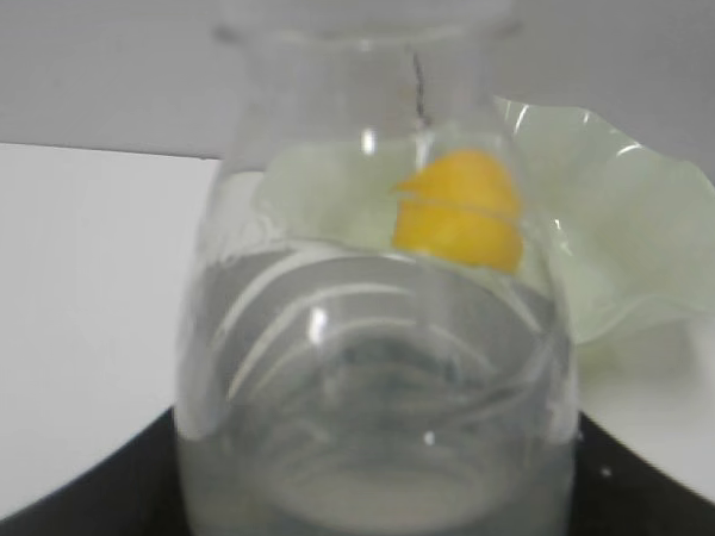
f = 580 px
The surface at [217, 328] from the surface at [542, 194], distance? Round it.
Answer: approximately 0.20 m
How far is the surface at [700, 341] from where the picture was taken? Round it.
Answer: approximately 0.27 m
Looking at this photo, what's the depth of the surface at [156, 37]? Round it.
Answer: approximately 0.34 m
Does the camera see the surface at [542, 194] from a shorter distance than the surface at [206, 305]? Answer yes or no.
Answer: no
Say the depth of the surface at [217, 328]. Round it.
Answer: approximately 0.25 m
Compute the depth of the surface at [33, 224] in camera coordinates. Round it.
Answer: approximately 0.31 m
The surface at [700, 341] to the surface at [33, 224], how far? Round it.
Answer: approximately 0.33 m
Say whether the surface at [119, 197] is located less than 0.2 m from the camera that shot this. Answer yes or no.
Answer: no
